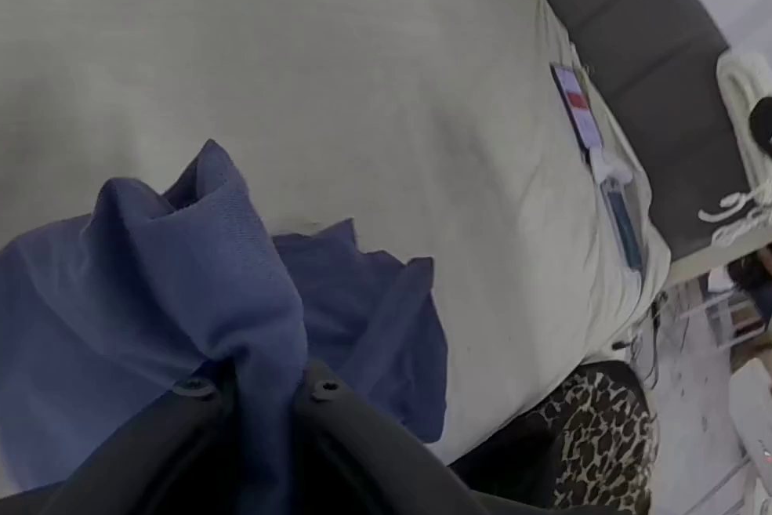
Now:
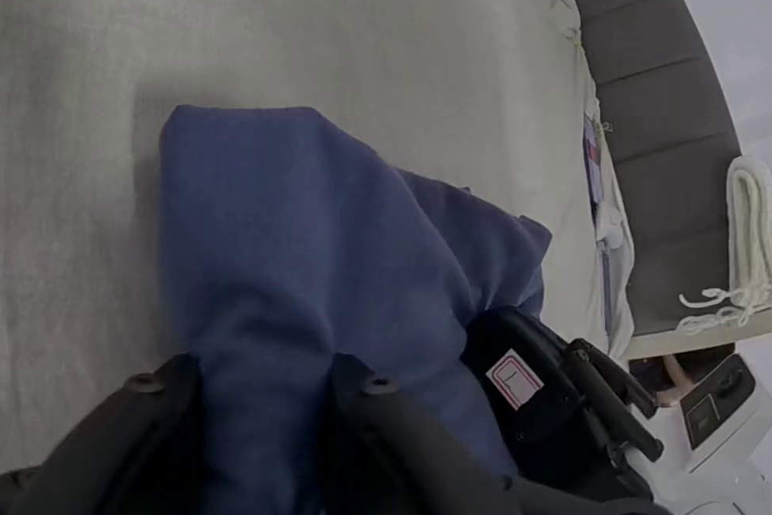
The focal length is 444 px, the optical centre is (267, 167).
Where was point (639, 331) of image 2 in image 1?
[676, 256]
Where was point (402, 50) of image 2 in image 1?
[259, 145]
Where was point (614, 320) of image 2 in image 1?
[640, 256]
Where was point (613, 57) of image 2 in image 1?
out of view
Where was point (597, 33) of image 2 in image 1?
out of view
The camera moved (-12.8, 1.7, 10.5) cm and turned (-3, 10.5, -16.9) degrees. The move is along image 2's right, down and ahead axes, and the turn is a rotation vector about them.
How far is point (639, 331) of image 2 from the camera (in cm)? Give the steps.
Match in image 1: (676, 256)
Lens distortion: too large to triangulate
Estimated depth ≈ 57.3 cm
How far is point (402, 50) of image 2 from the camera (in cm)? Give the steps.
Match in image 1: (259, 145)
Lens distortion: small
Without the rotation = (259, 145) rotated by (3, -10.5, 16.9) degrees = (188, 108)
Parallax in x = 188 - 402 = -214 px
Pixels from centre = 188 - 267 = -79 px
Depth = (focal length × move right - pixels from centre × move ahead) / parallax = (444 × (-12.8) - (-79) × 10.5) / (-214) = (-5683.2 - (-829.5)) / (-214) = -4853.7 / (-214) = 22.7 cm
